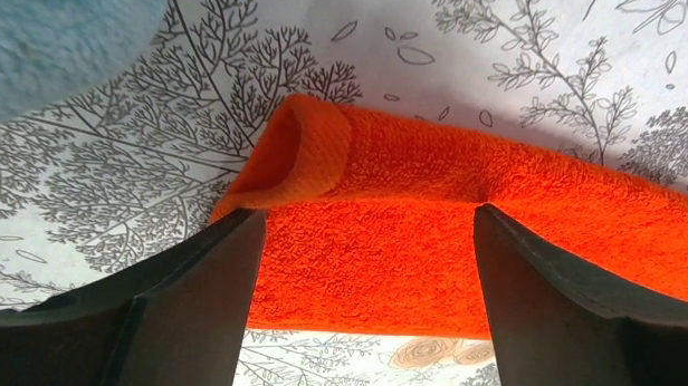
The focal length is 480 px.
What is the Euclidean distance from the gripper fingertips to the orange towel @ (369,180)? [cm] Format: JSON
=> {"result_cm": 2.2}
